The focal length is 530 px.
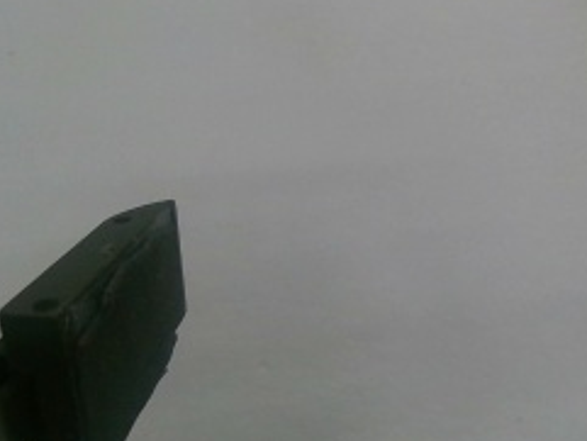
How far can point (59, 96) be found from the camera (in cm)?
22.1

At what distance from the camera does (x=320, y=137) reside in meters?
0.212

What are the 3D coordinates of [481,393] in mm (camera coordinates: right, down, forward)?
(55, 51, 151)

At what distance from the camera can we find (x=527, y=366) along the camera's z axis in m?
0.156

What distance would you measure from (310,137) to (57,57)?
0.116 m

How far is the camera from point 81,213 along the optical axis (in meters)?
0.186

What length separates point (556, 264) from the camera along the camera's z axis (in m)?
0.179

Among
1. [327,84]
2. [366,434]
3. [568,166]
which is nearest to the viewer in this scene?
[366,434]

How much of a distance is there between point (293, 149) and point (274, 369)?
0.089 meters

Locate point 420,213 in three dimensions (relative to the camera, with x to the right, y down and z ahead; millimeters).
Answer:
(47, -3, 190)

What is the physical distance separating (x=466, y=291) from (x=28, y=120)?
0.175m

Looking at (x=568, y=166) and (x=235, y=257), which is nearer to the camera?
(x=235, y=257)

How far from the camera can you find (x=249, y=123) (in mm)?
215

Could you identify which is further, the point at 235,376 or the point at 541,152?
the point at 541,152

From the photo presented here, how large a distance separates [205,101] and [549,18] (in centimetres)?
18.7

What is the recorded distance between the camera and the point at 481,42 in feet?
0.831

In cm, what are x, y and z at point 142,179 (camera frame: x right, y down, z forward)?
(-5.4, -1.5, 19.6)

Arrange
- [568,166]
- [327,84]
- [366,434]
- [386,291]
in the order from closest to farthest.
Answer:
[366,434]
[386,291]
[568,166]
[327,84]

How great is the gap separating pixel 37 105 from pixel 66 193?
4.9cm

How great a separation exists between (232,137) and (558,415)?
0.488 feet

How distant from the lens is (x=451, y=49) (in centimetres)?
24.9

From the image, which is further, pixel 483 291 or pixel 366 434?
pixel 483 291

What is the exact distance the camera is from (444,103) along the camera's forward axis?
8.92 inches
